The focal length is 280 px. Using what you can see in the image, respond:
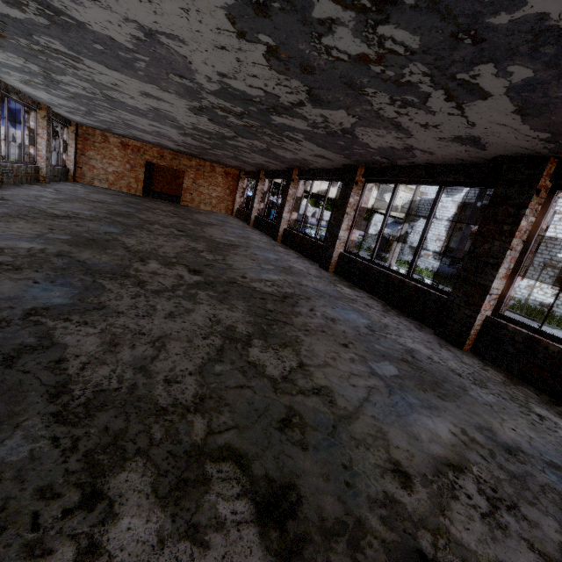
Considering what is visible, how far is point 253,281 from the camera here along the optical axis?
583 centimetres

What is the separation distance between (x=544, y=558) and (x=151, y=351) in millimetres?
3189

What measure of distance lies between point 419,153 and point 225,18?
13.9 ft

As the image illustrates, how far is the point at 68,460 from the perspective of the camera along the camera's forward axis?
158 centimetres

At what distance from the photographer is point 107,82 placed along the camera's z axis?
19.9 feet

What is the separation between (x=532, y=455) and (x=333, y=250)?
6.59 meters

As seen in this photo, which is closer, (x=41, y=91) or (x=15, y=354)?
(x=15, y=354)

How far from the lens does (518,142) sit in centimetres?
387

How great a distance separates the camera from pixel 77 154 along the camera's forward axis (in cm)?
1656

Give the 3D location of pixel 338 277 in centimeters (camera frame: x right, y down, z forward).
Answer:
(170, -9, 830)

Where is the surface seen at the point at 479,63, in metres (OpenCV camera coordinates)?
(1.74, -1.91, 2.47)

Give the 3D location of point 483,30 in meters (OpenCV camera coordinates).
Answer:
(1.51, -1.86, 2.09)

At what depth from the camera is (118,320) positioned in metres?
3.11

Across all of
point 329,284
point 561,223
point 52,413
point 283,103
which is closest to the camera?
point 52,413

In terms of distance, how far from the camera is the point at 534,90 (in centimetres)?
264

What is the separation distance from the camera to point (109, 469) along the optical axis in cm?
159

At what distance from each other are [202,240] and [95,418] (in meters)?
7.37

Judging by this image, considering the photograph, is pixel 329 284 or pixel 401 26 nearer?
pixel 401 26

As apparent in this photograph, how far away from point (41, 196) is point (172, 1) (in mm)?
9631

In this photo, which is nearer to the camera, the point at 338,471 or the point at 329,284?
the point at 338,471

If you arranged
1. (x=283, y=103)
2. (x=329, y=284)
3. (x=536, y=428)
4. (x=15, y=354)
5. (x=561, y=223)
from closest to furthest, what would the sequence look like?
(x=15, y=354) < (x=536, y=428) < (x=283, y=103) < (x=329, y=284) < (x=561, y=223)

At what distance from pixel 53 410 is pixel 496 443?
3.69 m

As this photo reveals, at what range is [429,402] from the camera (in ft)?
10.0
